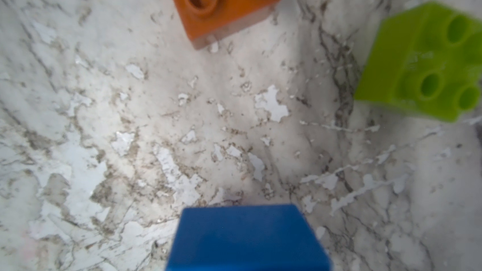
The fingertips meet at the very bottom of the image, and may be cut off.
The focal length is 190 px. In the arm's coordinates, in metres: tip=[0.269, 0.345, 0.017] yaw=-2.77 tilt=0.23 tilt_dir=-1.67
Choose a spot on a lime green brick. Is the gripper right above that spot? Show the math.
Lime green brick: pixel (436, 48)
Spot straight below the gripper: (228, 243)
Offset right in the image: about 0.068 m
Offset up in the image: about 0.087 m
Image right, in the arm's axes = (cos(yaw), sin(yaw)) = (cos(-2.77), sin(-2.77)) = (-0.932, -0.363)
Image up, in the arm's axes = (-sin(yaw), cos(yaw)) = (0.363, -0.932)
Move = offset right * image right + offset up * image up = 0.068 * (-0.932, -0.363) + 0.087 * (0.363, -0.932) = (-0.032, -0.106) m
Goal = tip + move = (0.269, 0.345) + (-0.032, -0.106) = (0.237, 0.239) m
Distance to move = sqrt((-0.032)^2 + (-0.106)^2) = 0.111 m
Lined up (within 0.02 m)? 0.111 >= 0.02, so no
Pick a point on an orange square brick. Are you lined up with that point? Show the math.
Orange square brick: pixel (220, 5)
Spot straight below the gripper: (228, 243)
Offset right in the image: about -0.005 m
Offset up in the image: about 0.097 m
Image right, in the arm's axes = (cos(yaw), sin(yaw)) = (cos(-2.77), sin(-2.77)) = (-0.932, -0.363)
Image up, in the arm's axes = (-sin(yaw), cos(yaw)) = (0.363, -0.932)
Move = offset right * image right + offset up * image up = -0.005 * (-0.932, -0.363) + 0.097 * (0.363, -0.932) = (0.040, -0.089) m
Goal = tip + move = (0.269, 0.345) + (0.040, -0.089) = (0.309, 0.256) m
Distance to move = sqrt(0.040^2 + (-0.089)^2) = 0.098 m
Lined up (within 0.02 m)? 0.098 >= 0.02, so no
